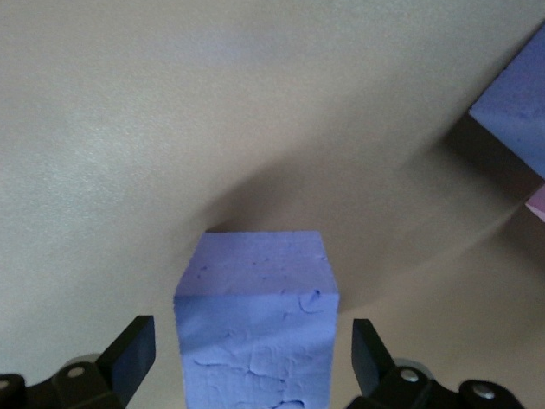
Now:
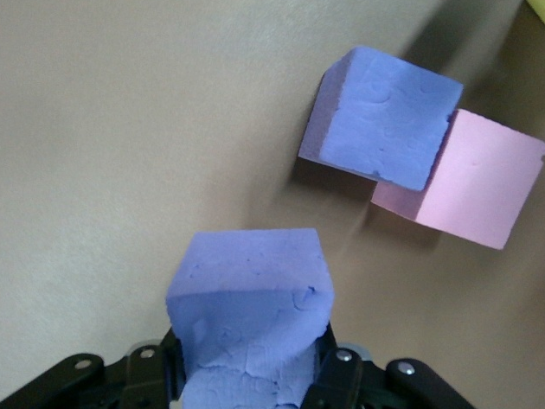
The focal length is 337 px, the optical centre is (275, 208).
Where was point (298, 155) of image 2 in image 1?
[466, 113]
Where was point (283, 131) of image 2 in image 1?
[464, 73]
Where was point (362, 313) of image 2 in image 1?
[447, 328]
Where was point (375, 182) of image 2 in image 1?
[542, 182]
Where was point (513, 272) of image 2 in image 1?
out of view
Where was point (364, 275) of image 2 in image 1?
[470, 287]
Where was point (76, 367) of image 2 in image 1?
on the gripper
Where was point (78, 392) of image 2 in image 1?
on the gripper
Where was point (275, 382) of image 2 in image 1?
moved
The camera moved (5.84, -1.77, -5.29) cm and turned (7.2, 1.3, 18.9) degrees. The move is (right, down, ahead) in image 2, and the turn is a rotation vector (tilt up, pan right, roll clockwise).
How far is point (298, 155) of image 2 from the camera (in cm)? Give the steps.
Match in image 1: (466, 113)
Lens distortion: small
With the camera's turn undone = (466, 113) rotated by (-7.2, -1.3, -18.9) degrees = (417, 105)
Shift in x = 417 - 298 = 119 px
Pixels from centre = 417 - 275 = 142 px
Depth = (focal length * move right - pixels from centre * move ahead) / shift = (337 * 5.84 - 142 * (-5.29)) / 119 = (1968.08 - (-751.18)) / 119 = 2719.26 / 119 = 22.9 cm
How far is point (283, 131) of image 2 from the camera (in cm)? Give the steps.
Match in image 1: (464, 73)
Lens distortion: small
With the camera's turn undone = (464, 73) rotated by (-7.2, -1.3, -18.9) degrees = (401, 72)
Shift in x = 401 - 283 = 118 px
Pixels from centre = 401 - 275 = 126 px
Depth = (focal length * move right - pixels from centre * move ahead) / shift = (337 * 5.84 - 126 * (-5.29)) / 118 = (1968.08 - (-666.54)) / 118 = 2634.62 / 118 = 22.3 cm
